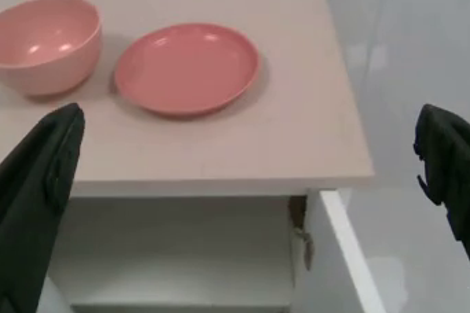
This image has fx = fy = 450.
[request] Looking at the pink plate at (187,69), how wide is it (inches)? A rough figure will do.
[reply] Roughly 7 inches
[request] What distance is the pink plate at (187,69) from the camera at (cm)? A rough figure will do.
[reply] Roughly 55 centimetres
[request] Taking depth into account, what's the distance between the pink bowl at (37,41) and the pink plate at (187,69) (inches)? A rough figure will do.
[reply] Roughly 8 inches
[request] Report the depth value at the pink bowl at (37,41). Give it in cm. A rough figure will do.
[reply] Roughly 57 centimetres
